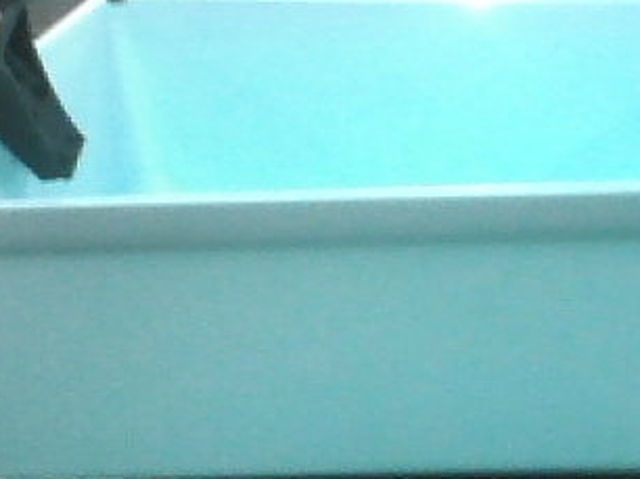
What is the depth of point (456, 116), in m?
0.501
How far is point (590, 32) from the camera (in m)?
0.485
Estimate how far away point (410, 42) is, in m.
0.486
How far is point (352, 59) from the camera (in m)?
0.490
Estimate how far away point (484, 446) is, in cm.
32.3
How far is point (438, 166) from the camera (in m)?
0.514
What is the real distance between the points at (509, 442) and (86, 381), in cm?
12.9
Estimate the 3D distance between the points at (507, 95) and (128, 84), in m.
0.181
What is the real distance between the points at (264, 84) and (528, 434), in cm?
26.1
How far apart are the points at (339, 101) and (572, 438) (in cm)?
25.1
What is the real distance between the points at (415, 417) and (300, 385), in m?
0.036
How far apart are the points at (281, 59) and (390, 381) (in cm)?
24.1
